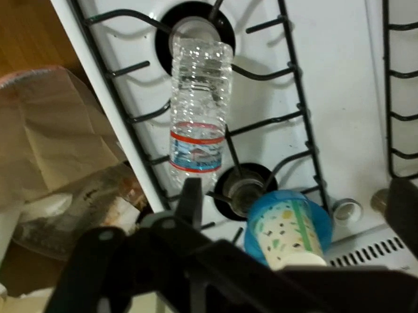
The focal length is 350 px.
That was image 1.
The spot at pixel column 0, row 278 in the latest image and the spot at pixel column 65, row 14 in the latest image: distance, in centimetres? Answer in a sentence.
Measured in 3D, the distance from the spot at pixel column 0, row 278 in the latest image to the spot at pixel column 65, row 14 in the latest image is 47.0 centimetres.

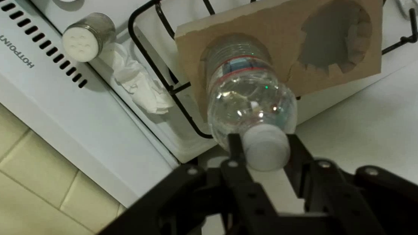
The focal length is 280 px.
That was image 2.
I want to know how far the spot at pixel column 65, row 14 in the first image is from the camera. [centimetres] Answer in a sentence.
Measured from the camera, the spot at pixel column 65, row 14 in the first image is 38.8 centimetres away.

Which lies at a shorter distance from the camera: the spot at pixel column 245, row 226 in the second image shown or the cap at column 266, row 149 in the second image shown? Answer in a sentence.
Weighing the spot at pixel column 245, row 226 in the second image shown against the cap at column 266, row 149 in the second image shown for camera distance, the nearer is the spot at pixel column 245, row 226 in the second image shown.

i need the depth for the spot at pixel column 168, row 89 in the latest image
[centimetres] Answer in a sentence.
Looking through the camera, the spot at pixel column 168, row 89 in the latest image is about 42.5 centimetres away.

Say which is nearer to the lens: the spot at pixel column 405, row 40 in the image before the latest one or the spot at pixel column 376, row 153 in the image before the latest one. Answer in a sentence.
Weighing the spot at pixel column 405, row 40 in the image before the latest one against the spot at pixel column 376, row 153 in the image before the latest one for camera distance, the nearer is the spot at pixel column 405, row 40 in the image before the latest one.

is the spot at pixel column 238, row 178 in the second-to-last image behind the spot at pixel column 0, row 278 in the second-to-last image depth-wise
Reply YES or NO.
NO.

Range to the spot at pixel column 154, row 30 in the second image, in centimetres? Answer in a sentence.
The distance from the camera to the spot at pixel column 154, row 30 in the second image is 39.5 centimetres.

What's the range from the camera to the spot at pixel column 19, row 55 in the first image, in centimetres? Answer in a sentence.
The spot at pixel column 19, row 55 in the first image sits 128.5 centimetres from the camera.

